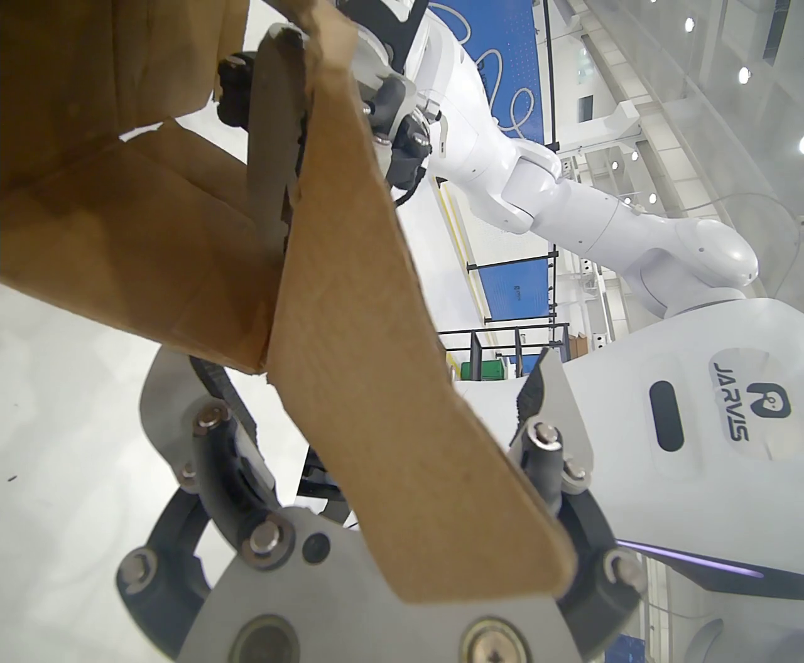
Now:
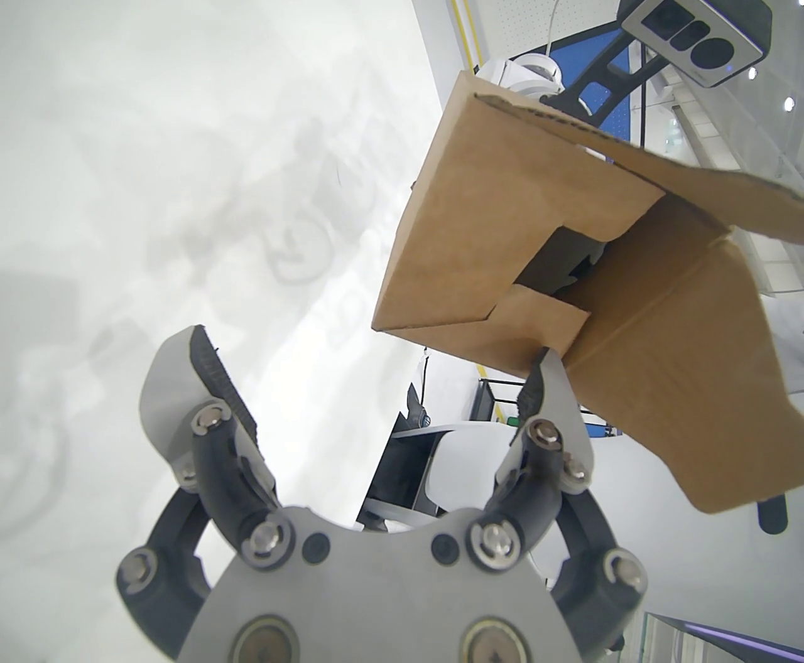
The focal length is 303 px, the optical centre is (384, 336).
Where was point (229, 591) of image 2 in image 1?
on the gripper
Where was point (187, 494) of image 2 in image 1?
on the gripper
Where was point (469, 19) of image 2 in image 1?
out of view
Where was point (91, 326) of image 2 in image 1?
out of view
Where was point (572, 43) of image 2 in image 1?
out of view
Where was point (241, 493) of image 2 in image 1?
on the gripper
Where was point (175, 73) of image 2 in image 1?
out of view
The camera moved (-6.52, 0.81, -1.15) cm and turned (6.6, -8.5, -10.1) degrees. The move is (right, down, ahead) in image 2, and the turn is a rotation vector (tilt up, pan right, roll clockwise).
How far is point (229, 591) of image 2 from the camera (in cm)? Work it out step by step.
Match in image 1: it moves with the camera, so can't triangulate
Depth by eye: about 4.9 cm
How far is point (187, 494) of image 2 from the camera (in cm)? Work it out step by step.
Match in image 1: it moves with the camera, so can't triangulate
Depth by eye: about 7.9 cm
